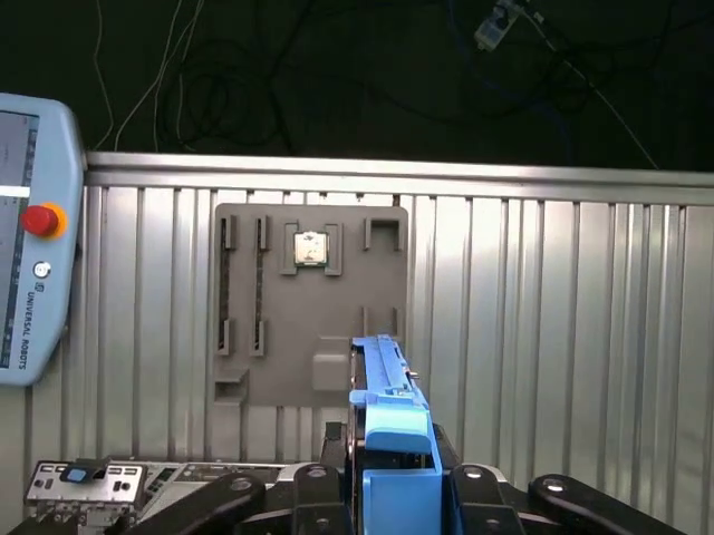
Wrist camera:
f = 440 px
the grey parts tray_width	200 mm
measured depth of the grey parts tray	473 mm
